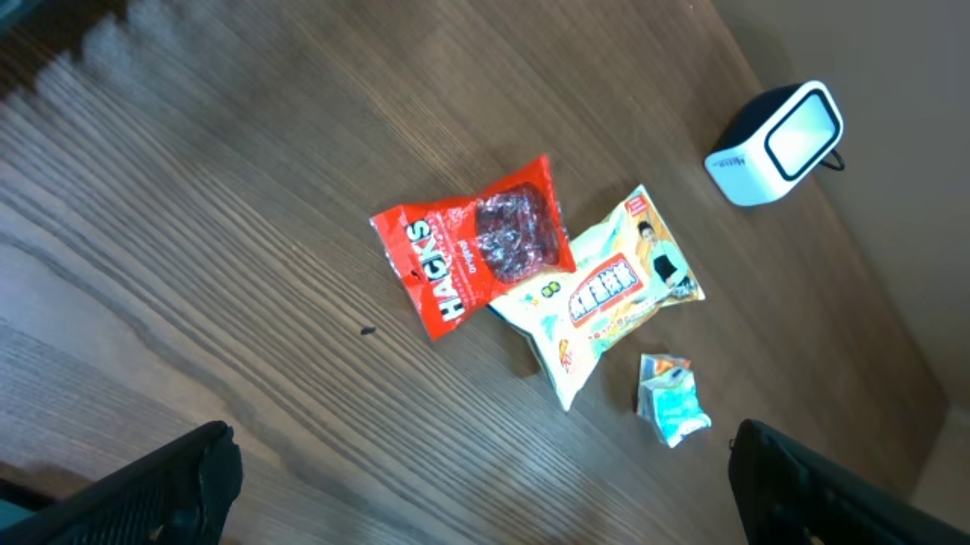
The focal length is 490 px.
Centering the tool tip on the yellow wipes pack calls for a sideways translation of 89 millimeters right.
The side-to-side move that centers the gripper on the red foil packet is 11 millimeters left.
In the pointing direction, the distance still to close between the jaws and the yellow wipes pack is 343 millimeters.
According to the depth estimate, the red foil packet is 412 millimeters from the camera.
